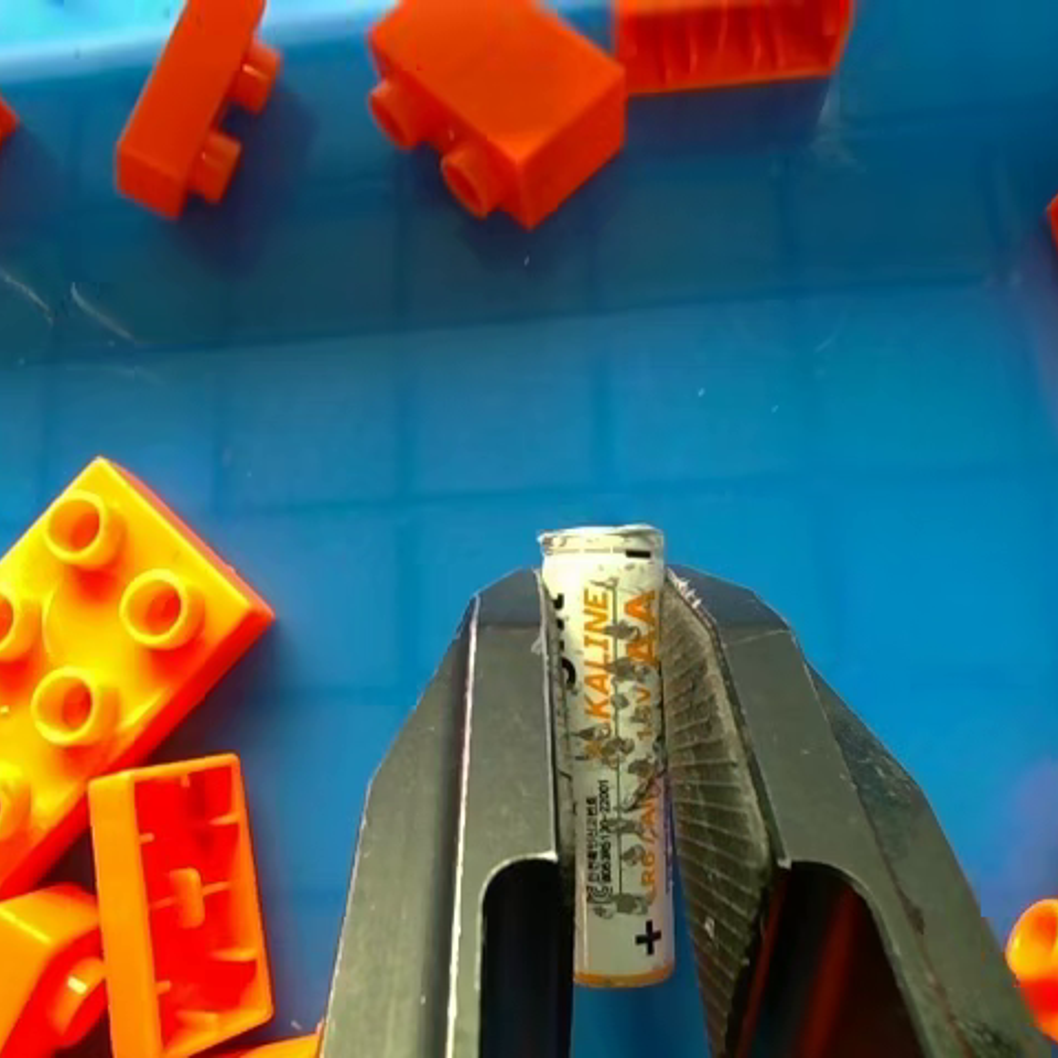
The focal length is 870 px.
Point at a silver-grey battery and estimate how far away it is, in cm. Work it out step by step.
Location: (605, 750)
Edges: (602, 528), (612, 986)
Apparent size = √((612 - 602)² + (986 - 528)²) = 458 px
Physical size ≈ 5.0 cm
Distance = focal length · physical size / apparent size = 870 · 5.0 / 458 = 9.5 cm
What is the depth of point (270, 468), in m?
0.13
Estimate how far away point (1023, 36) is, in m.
0.13
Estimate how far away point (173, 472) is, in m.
0.13
